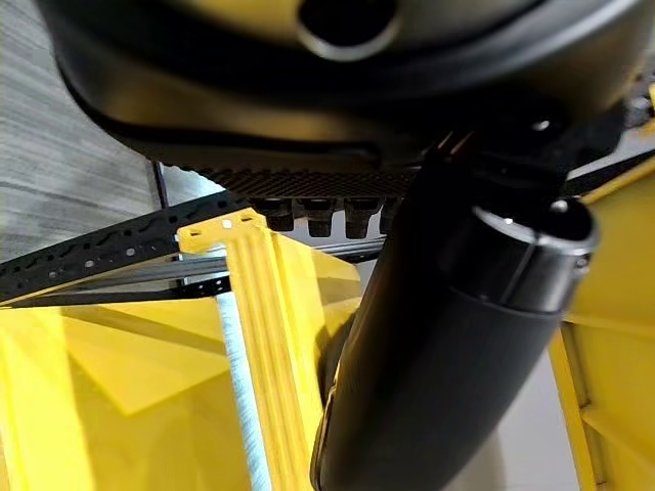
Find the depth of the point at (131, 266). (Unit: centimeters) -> 35.9 cm
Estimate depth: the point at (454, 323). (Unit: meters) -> 0.065 m
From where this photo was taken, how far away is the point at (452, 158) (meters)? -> 0.060 m
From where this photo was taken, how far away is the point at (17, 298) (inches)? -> 15.2 in
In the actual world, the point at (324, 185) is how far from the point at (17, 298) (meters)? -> 0.510 m
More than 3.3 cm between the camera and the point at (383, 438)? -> yes
